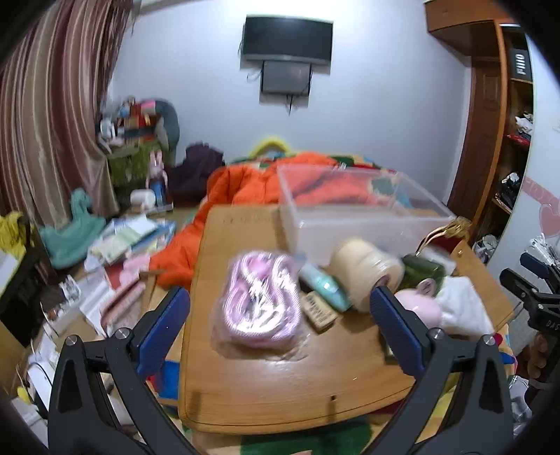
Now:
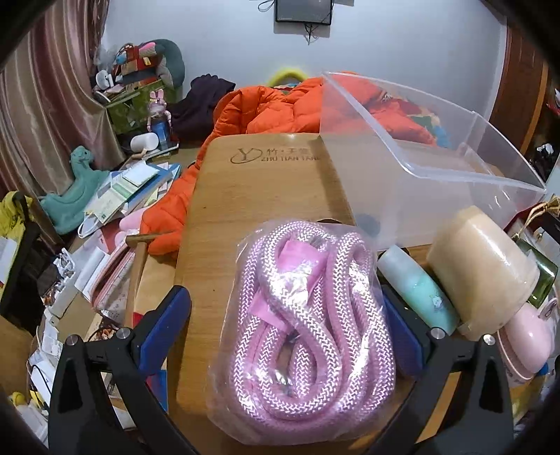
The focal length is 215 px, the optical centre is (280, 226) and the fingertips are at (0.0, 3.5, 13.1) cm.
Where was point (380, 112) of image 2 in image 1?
[331, 183]
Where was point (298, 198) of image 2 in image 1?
[261, 243]
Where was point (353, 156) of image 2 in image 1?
[288, 219]
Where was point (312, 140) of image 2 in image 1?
[273, 210]
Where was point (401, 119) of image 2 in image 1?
[348, 187]
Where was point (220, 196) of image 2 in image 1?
[217, 241]
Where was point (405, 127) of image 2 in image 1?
[346, 193]
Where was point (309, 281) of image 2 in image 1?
[261, 276]
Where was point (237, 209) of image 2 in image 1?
[227, 247]
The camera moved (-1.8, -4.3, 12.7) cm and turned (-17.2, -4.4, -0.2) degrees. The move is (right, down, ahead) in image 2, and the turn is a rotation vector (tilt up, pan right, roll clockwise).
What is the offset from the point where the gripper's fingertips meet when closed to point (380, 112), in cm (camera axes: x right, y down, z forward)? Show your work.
Match in image 1: (331, 183)
Lens distortion: too large to triangulate
Depth: about 18.9 cm
Right of the camera: about 10.8 cm
Down from the camera: about -12.2 cm
From the fingertips = (right, down, depth) - fingertips = (10.8, -12.2, 18.9) - (0.0, 3.5, 13.1) = (10.8, -15.7, 5.8) cm
Between the fingers? no
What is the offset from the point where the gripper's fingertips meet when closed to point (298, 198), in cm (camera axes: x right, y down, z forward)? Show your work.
Match in image 1: (261, 243)
Lens distortion: too large to triangulate
Depth: about 16.1 cm
Right of the camera = (x - centre x) * depth / focal length = (298 - 280) * 16.1 / 215 = 1.3 cm
Down from the camera = (y - centre y) * depth / focal length = (198 - 226) * 16.1 / 215 = -2.1 cm
From the fingertips = (right, down, depth) - fingertips = (1.3, -2.1, 16.1) - (0.0, 3.5, 13.1) = (1.3, -5.6, 3.0) cm
Between the fingers? no
